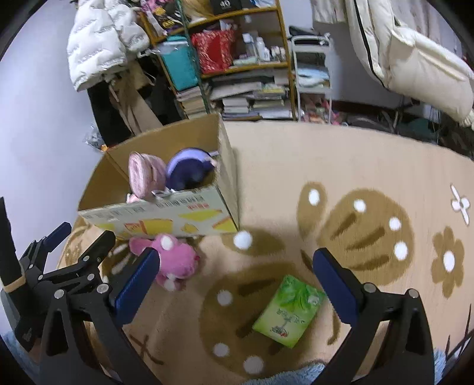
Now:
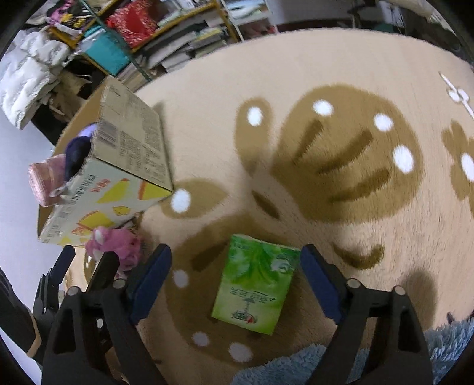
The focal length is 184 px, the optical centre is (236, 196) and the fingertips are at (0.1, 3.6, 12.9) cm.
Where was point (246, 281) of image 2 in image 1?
[290, 306]
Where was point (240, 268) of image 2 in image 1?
[288, 297]
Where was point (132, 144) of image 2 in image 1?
[229, 184]
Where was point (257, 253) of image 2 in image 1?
[302, 289]
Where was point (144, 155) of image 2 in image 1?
[232, 197]
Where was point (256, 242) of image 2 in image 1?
[302, 282]
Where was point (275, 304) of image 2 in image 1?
[303, 325]
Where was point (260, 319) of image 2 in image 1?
[290, 335]
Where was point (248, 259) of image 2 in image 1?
[295, 292]
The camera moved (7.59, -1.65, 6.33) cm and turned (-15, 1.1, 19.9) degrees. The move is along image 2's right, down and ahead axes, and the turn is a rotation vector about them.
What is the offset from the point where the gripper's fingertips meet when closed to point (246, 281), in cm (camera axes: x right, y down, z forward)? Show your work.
In image 1: (290, 306)
Lens distortion: too large to triangulate
Depth by eye ≈ 12.5 cm
Right of the camera ≈ 0.8 cm
Down from the camera ≈ 6.3 cm
From the fingertips = (right, down, depth) − fingertips = (0.8, 6.3, 12.5) − (0.1, 3.6, 12.9) = (0.7, 2.7, -0.4) cm
Is that point where the fingertips would close? no
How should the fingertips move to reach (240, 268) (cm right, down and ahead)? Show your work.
In image 1: (288, 297)
Lens distortion: too large to triangulate
Depth by eye ≈ 12.9 cm
Right of the camera ≈ 0.3 cm
Down from the camera ≈ 5.3 cm
From the fingertips = (right, down, depth) − fingertips = (0.3, 5.3, 12.9) − (0.1, 3.6, 12.9) = (0.2, 1.7, 0.0) cm
Is that point where the fingertips would close? maybe
